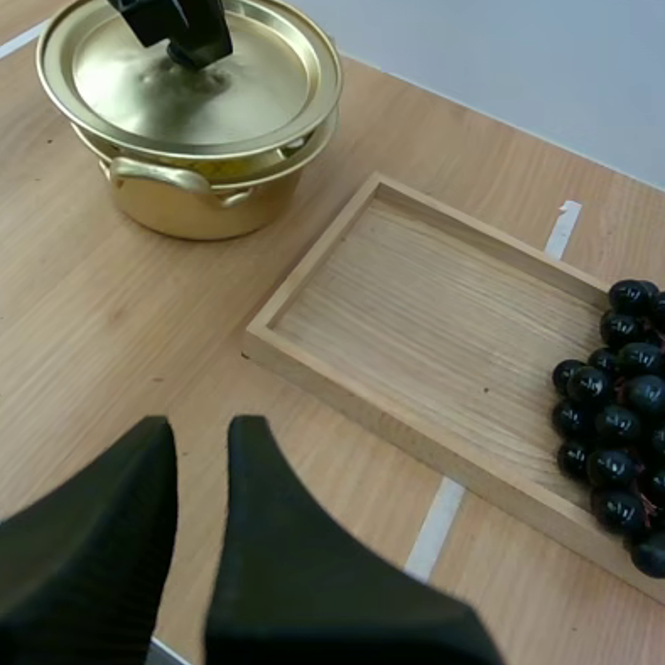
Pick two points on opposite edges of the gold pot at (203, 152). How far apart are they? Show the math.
True size ≈ 14.5 cm
Edges: (74, 124), (337, 100)
Apparent size = √((337 - 74)² + (124 - 100)²) = 264 px
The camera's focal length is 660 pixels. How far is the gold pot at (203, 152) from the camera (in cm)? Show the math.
Depth = focal length × true size / apparent size = 660 × 14.5 / 264 = 36.2 cm
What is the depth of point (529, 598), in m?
0.304
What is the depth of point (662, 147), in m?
0.482
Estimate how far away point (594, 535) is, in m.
0.304
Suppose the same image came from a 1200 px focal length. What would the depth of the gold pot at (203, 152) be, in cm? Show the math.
Depth = focal length × true size / apparent size = 1200 × 14.5 / 264 = 65.9 cm
